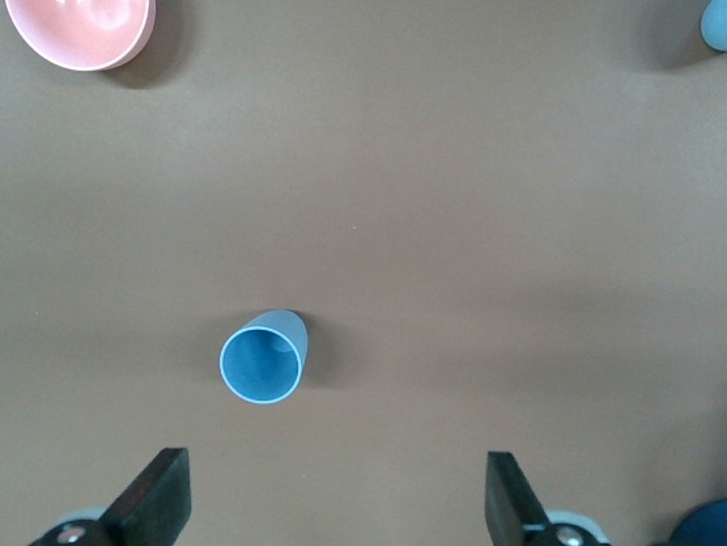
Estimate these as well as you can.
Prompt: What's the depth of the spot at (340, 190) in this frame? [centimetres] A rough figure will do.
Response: Around 55 centimetres.

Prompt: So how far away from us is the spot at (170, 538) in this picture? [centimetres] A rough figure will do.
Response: Its depth is about 14 centimetres.

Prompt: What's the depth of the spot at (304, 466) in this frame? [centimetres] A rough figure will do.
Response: 62 centimetres from the camera.

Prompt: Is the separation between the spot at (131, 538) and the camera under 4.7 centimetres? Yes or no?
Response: No

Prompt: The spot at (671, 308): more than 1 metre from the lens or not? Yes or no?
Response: No

